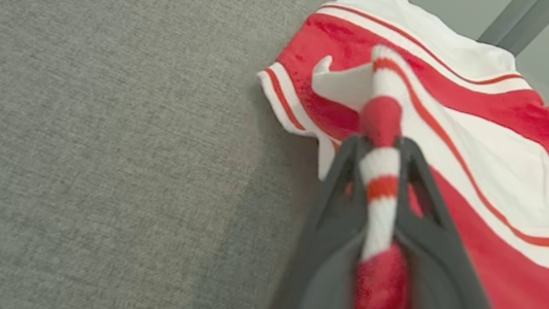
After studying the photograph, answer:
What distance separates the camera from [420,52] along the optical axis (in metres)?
0.29

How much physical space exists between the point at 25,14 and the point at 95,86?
41 mm

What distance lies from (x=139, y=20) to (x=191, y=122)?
0.06 m

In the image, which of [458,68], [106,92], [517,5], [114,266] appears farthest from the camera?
[517,5]

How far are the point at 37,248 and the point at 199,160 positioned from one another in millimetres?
60

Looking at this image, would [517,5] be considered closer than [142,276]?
No

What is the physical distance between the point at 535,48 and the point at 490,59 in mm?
452

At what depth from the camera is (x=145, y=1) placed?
0.772 ft

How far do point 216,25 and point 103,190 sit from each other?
10.7 centimetres

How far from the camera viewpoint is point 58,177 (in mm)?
169

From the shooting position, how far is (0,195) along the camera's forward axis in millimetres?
160

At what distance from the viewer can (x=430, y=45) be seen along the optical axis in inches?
11.74

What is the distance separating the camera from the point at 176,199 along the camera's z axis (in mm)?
180

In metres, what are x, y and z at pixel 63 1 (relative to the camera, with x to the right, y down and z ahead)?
(-0.085, -0.063, 0.216)

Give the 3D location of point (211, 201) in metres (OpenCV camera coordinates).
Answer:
(-0.021, 0.016, 0.185)

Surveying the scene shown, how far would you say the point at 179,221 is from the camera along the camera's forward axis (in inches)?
6.91

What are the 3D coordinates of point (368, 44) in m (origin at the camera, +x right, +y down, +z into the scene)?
(0.052, -0.061, 0.271)

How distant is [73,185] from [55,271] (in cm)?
2.8

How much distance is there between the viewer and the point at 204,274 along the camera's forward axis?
0.550 ft

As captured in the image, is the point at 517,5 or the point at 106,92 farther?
the point at 517,5

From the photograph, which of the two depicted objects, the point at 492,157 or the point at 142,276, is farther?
the point at 492,157

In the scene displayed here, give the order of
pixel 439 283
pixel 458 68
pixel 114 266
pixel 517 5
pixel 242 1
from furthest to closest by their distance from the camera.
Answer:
pixel 517 5 > pixel 458 68 > pixel 242 1 > pixel 114 266 > pixel 439 283

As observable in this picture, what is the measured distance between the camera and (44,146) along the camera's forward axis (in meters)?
0.17
